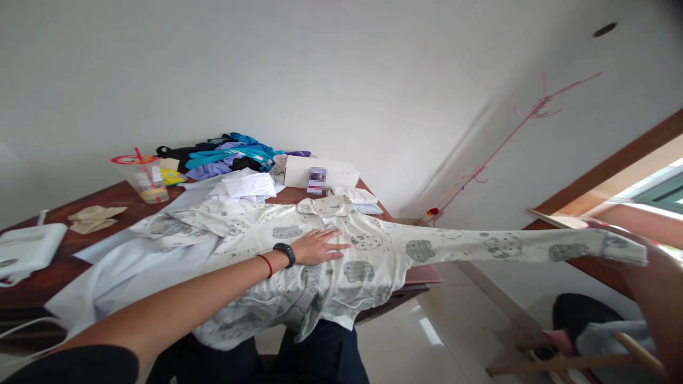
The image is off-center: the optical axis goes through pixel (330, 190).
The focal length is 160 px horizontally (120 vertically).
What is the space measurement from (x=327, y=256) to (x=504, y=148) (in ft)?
4.816

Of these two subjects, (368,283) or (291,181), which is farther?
(291,181)

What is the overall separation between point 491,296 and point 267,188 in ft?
6.192

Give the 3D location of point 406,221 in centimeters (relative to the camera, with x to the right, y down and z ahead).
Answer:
(78.9, 42.9, 170.6)

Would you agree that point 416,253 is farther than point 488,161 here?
No

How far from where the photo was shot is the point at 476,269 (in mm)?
1295

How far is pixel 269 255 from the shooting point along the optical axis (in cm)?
33.9

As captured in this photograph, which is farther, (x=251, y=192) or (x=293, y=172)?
(x=293, y=172)

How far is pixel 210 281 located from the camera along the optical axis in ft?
0.819

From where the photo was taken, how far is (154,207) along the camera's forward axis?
53.4cm

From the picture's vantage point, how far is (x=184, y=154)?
729 mm

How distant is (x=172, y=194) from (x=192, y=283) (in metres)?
0.523

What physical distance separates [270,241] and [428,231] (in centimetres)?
45.4

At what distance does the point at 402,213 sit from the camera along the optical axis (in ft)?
5.342

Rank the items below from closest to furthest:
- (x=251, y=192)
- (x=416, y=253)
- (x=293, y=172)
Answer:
1. (x=416, y=253)
2. (x=251, y=192)
3. (x=293, y=172)

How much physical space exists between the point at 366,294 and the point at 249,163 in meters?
0.783

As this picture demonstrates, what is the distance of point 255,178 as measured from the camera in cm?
64.7

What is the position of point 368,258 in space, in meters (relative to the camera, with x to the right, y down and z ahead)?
(0.101, 0.242, 0.442)

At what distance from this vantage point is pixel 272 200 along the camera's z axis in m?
0.620

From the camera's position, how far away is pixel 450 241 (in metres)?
0.422

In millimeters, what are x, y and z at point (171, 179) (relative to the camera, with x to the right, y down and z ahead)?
(-597, -50, 617)

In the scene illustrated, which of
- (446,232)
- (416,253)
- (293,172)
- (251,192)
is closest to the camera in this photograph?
(416,253)

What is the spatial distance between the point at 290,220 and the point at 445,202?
1.381 meters
